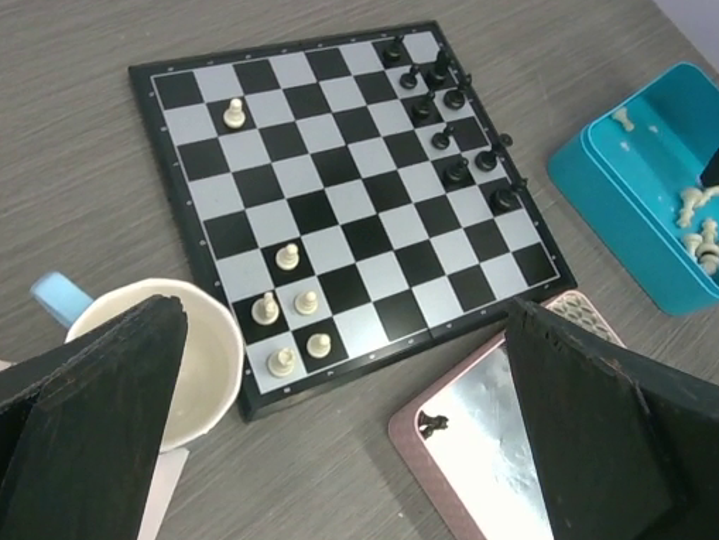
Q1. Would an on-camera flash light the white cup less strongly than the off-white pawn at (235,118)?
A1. No

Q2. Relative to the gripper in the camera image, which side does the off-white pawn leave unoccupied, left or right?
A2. Right

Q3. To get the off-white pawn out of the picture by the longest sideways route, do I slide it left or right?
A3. Right

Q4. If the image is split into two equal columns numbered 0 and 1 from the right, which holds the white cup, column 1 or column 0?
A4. Column 1

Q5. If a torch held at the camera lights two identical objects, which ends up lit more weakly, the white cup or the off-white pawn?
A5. The off-white pawn

